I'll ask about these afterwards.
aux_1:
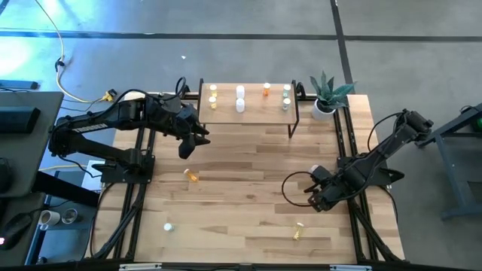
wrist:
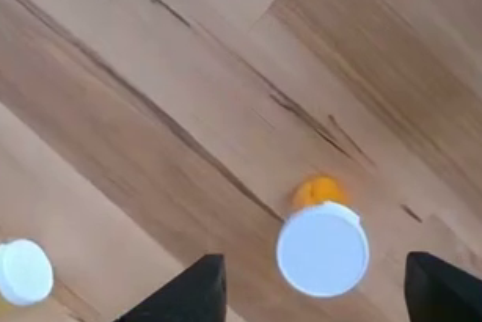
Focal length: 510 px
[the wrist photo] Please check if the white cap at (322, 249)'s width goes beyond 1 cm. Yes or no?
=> yes
